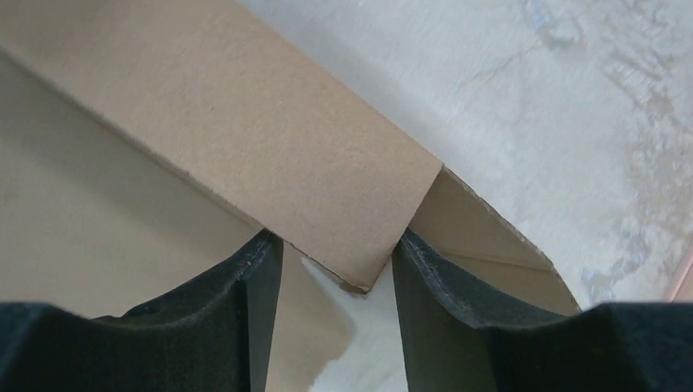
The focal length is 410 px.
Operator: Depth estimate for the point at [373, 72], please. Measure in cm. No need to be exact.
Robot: 22 cm.
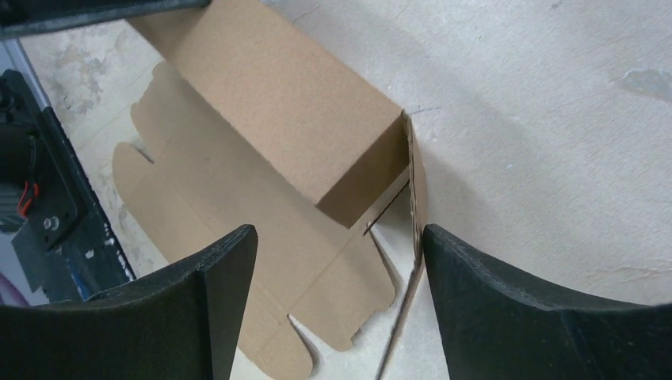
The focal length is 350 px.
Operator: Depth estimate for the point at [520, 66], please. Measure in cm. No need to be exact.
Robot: 19 cm.
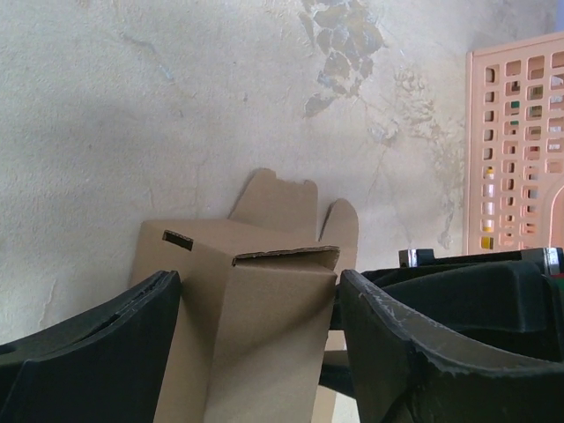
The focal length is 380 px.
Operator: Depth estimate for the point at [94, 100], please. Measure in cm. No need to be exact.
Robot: 18 cm.
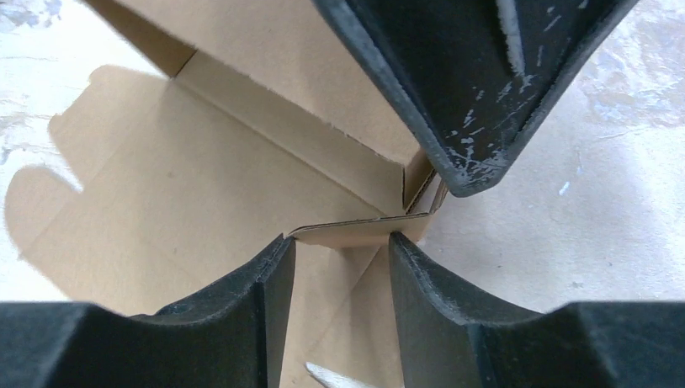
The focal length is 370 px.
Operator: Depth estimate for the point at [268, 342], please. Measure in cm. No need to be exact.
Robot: 9 cm.
